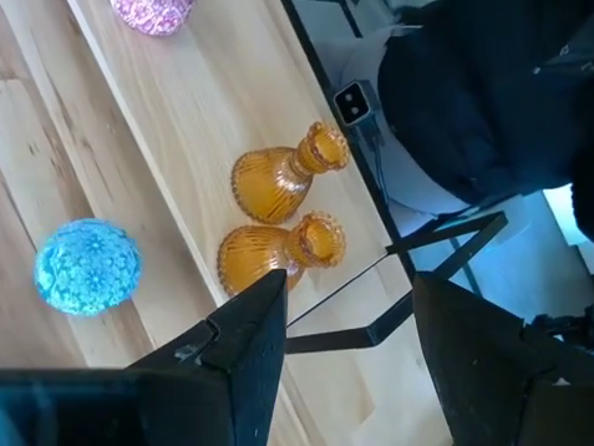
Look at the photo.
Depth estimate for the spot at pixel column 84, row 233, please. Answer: About 27.4 centimeters.
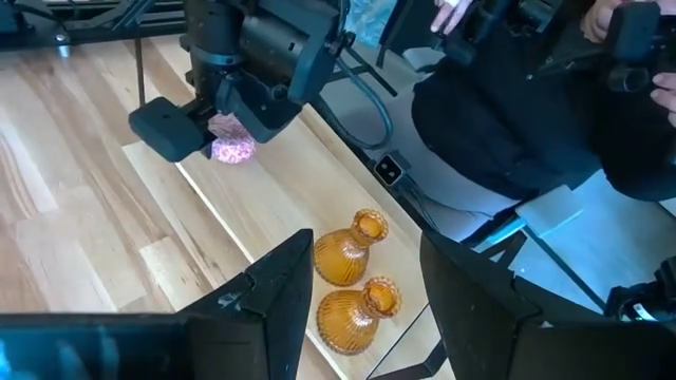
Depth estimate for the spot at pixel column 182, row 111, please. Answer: About 33.4 centimeters.
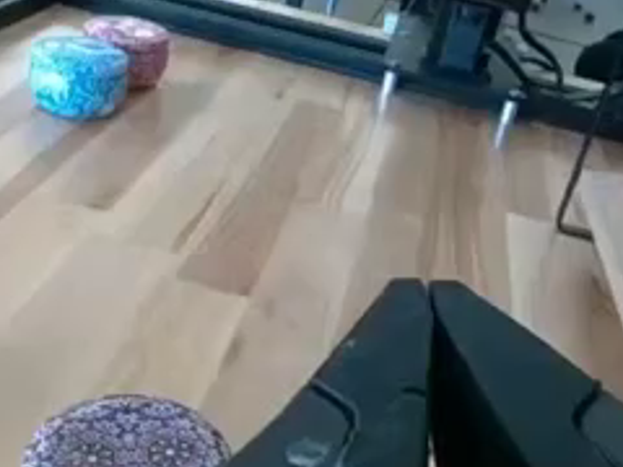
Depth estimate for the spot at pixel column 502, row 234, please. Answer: About 52.9 centimeters.
